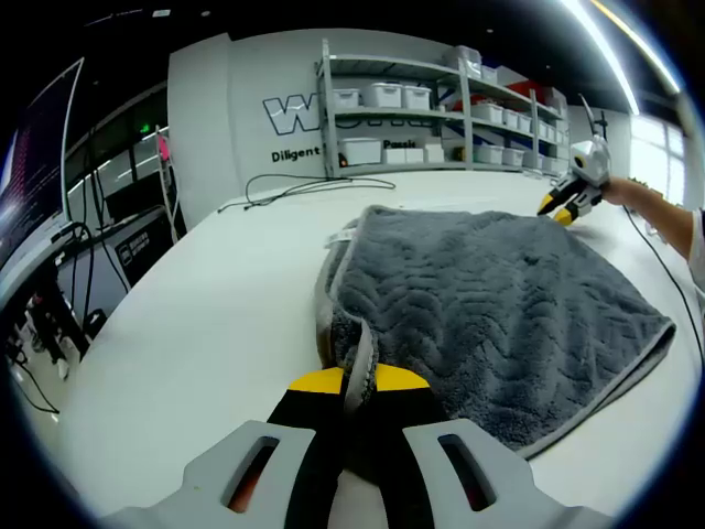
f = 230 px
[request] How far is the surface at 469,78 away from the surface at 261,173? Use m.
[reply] Roughly 2.65 meters
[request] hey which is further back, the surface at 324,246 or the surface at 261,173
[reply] The surface at 261,173
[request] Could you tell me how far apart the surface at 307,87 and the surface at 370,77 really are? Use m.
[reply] Roughly 0.73 meters
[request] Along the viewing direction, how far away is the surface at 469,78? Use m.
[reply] Roughly 1.81 meters
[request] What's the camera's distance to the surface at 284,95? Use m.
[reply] Roughly 1.99 meters
